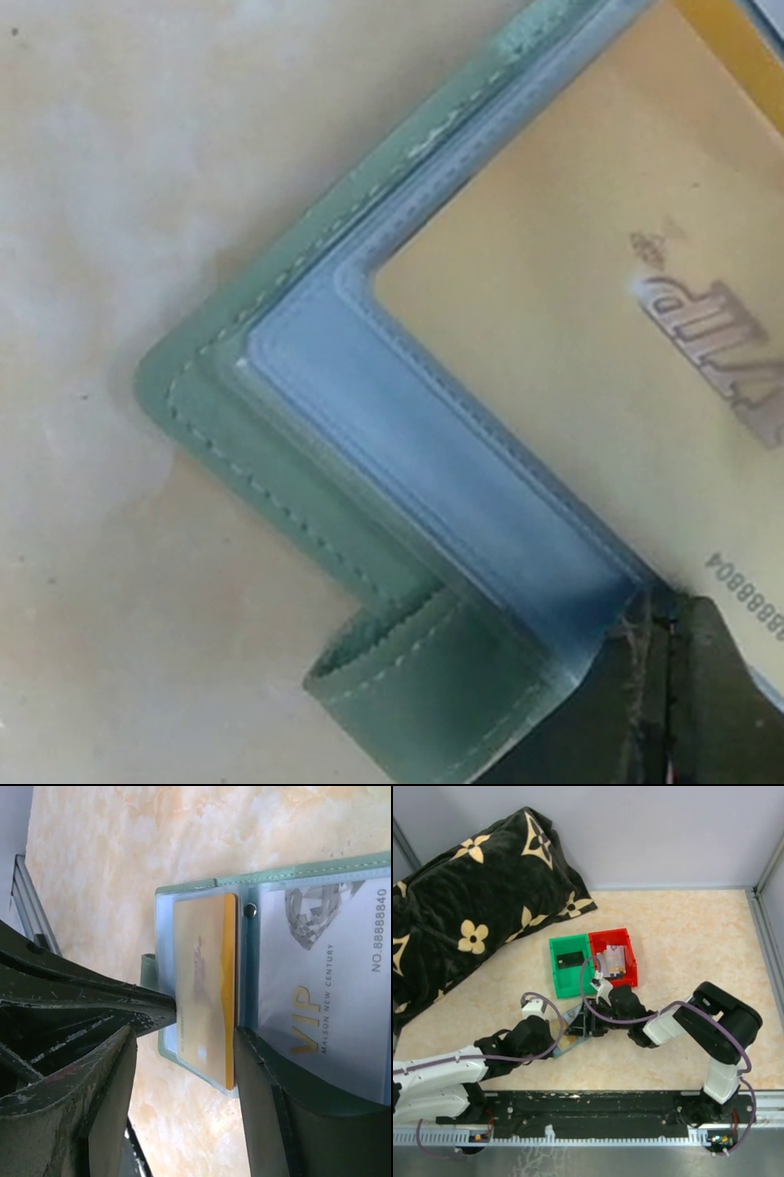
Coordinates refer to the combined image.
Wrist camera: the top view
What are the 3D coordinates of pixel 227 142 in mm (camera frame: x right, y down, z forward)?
(-18, -29, 144)

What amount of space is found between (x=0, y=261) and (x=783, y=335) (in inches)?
3.65

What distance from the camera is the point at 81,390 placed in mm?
144

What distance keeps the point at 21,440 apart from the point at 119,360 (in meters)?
0.014

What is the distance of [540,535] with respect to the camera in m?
0.139

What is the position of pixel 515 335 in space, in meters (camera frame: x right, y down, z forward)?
(0.015, -0.007, 0.135)

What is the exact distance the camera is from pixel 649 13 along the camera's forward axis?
13.5 centimetres

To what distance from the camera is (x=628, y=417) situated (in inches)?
5.38

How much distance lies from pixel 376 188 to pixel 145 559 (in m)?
0.053

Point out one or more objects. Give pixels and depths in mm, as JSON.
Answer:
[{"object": "gold card", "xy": [697, 379], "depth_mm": 136}]

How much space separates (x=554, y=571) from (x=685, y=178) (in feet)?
0.170

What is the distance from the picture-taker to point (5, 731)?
147mm

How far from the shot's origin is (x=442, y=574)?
0.142 m

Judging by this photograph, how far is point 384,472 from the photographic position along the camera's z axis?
13.9cm

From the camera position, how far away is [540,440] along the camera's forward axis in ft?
0.450
